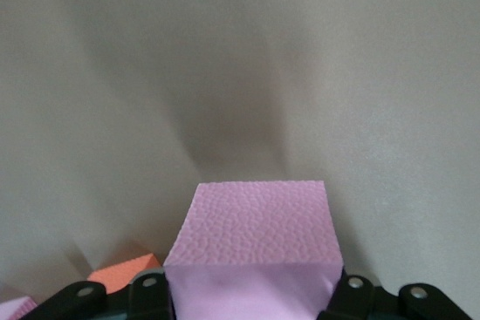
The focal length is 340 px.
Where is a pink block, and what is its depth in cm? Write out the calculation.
Pixel: (255, 262)
Edge pixels: (165, 261), (342, 261)
Size in pixels = 342 − 165 = 177 px
Physical size ≈ 5.8 cm
Distance = focal length × physical size / size in pixels = 340 × 5.8 / 177 = 11.1 cm
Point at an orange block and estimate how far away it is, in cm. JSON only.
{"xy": [115, 276], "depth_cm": 26.6}
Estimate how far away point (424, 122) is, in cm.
23.0
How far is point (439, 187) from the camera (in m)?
0.247
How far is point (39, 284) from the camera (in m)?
0.293
